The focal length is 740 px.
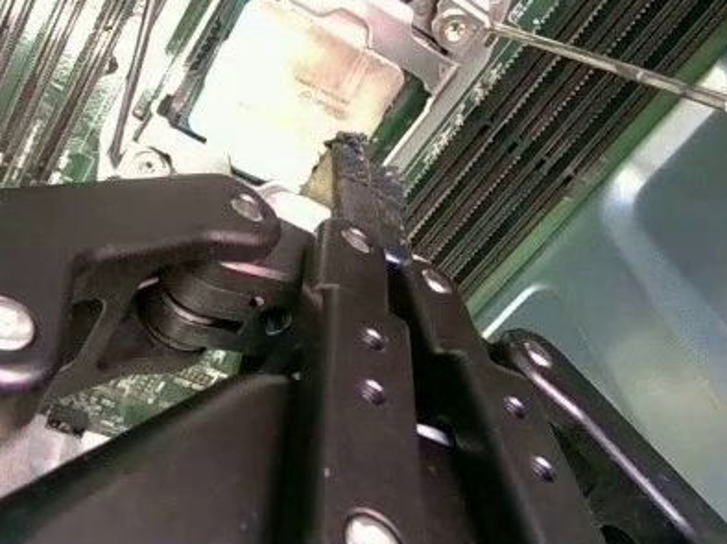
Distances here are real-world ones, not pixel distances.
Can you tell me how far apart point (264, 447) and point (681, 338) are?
130mm

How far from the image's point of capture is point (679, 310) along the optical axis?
0.182m

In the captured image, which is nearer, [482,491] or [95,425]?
[482,491]

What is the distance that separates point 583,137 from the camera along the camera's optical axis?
0.203 m

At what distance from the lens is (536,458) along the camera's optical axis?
0.088 meters

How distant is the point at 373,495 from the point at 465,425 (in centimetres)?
2.7

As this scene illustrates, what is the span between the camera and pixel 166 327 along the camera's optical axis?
0.106 meters

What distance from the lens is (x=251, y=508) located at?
70mm

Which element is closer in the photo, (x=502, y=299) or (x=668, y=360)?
(x=668, y=360)

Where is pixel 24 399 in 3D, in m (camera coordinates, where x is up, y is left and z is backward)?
(-0.012, 0.032, -0.066)

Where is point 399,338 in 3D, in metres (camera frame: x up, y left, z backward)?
(-0.009, -0.005, -0.098)

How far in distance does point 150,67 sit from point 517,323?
0.128 metres

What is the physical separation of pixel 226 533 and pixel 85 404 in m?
0.194

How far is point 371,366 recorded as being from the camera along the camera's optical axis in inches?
3.48

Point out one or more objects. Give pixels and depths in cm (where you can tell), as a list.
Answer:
- cpu [286, 82]: 17.3 cm
- thin metal lever rod [609, 63]

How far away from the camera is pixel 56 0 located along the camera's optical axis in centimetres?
15.9

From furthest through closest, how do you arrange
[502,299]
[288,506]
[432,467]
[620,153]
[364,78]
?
[502,299]
[620,153]
[364,78]
[432,467]
[288,506]

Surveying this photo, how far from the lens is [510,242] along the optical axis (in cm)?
22.1
